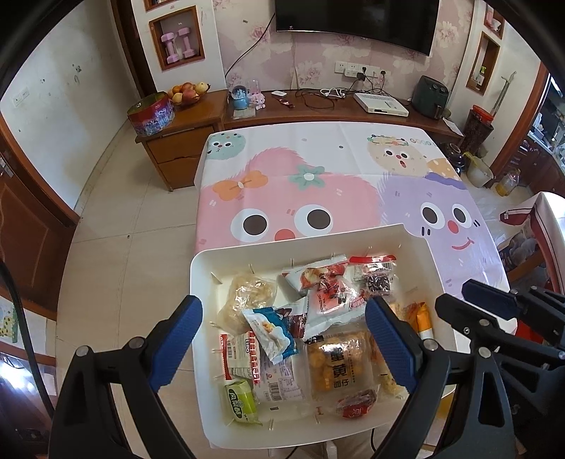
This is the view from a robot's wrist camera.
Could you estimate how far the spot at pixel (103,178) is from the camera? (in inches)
58.1 inches
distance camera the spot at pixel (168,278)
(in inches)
39.7 inches
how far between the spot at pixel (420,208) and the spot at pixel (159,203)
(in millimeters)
1407 millimeters
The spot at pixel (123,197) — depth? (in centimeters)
131.9 centimeters
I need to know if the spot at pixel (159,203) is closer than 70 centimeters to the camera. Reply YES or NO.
NO
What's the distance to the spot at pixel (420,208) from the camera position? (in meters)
0.381 meters
